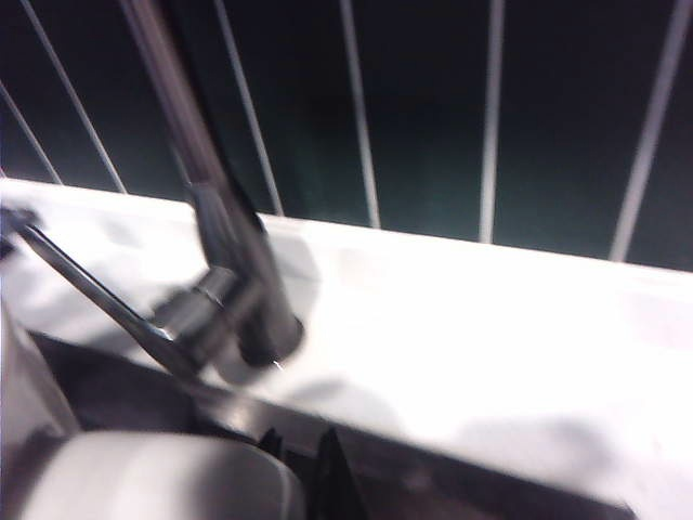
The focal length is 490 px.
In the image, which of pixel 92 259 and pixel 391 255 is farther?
pixel 92 259

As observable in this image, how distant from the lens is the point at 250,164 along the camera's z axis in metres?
0.350

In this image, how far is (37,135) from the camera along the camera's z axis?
0.407 meters

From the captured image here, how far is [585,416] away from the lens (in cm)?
29.4

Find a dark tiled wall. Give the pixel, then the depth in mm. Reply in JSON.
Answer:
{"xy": [422, 108], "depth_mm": 283}

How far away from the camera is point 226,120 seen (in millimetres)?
332

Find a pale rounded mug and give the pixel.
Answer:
(164, 477)

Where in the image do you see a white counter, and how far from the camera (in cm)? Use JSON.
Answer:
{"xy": [476, 347], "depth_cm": 34.2}

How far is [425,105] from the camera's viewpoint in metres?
0.281

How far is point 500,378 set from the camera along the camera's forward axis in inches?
12.62

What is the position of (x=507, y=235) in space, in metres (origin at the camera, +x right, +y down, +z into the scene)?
(0.100, -0.015, 0.320)

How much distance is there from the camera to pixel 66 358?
1.241 feet

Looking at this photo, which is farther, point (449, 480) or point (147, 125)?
point (147, 125)

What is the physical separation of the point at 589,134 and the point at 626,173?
1.22 inches

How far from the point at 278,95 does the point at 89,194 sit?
0.765 ft

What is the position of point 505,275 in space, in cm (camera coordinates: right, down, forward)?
(10.0, 1.1, 32.5)

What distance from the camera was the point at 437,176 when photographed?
308mm

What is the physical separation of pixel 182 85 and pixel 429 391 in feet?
0.752

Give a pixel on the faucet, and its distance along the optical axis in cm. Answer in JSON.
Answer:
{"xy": [233, 255], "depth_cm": 29.1}

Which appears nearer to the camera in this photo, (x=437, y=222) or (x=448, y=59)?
(x=448, y=59)

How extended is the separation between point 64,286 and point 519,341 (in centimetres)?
39.2
